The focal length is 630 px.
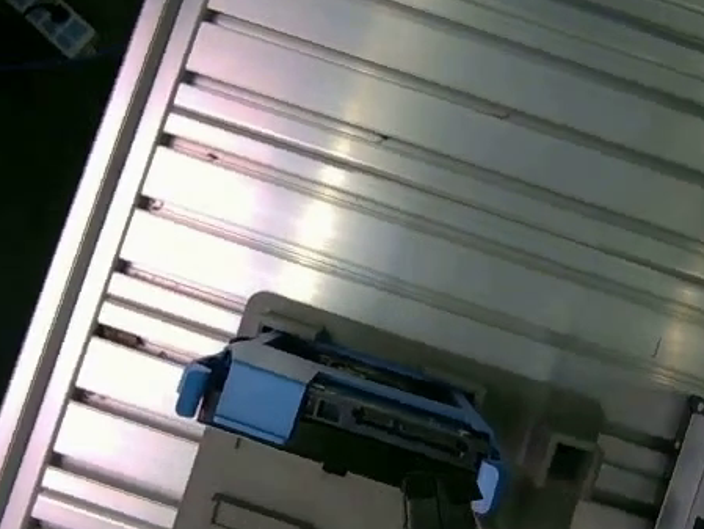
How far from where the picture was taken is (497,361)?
364mm

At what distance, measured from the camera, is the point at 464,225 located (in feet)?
1.212

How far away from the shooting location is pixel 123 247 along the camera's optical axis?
381 mm

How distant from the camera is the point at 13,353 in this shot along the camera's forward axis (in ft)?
3.994

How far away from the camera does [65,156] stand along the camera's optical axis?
1.217m

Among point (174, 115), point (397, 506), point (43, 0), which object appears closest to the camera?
point (397, 506)

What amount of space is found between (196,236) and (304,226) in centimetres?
6.5

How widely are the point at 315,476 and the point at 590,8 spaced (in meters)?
0.324

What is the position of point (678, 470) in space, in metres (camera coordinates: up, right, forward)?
(-0.119, 0.188, 0.346)

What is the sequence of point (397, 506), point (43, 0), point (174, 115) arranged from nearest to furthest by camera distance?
1. point (397, 506)
2. point (174, 115)
3. point (43, 0)

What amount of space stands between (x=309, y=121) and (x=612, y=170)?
0.186 meters

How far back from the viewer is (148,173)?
15.11 inches

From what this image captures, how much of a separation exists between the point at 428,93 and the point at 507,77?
0.159 ft

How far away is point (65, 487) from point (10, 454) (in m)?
0.038

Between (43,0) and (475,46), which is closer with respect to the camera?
(475,46)

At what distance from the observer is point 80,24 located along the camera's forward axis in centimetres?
121.7

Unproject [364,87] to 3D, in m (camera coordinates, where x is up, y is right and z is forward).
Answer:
(0.107, 0.008, 0.376)

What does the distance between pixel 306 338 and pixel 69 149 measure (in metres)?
1.043

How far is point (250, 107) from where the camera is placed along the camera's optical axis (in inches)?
14.96

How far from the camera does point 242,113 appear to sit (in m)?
0.380

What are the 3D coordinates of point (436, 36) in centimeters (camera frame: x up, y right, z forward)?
(13.8, 5.2, 37.5)

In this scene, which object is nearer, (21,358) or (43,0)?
(21,358)
